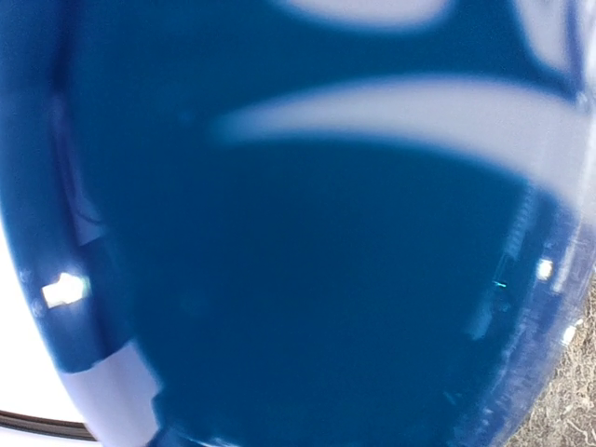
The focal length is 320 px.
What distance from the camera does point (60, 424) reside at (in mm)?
474

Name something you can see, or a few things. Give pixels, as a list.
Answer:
- blue label (279, 280)
